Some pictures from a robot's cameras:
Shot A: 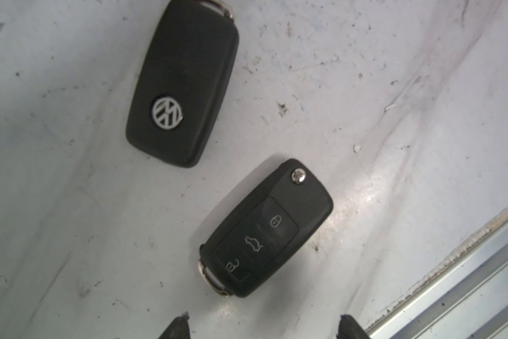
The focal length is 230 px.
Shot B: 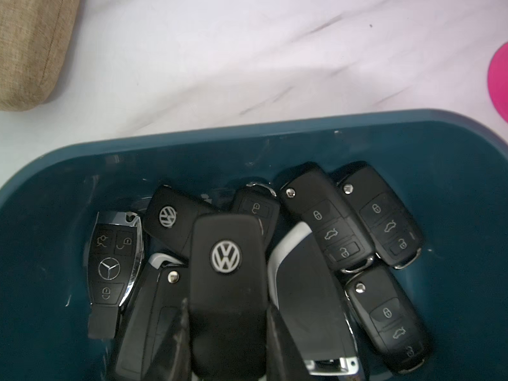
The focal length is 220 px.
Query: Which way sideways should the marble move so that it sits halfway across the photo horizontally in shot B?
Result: Right
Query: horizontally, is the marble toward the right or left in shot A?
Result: Right
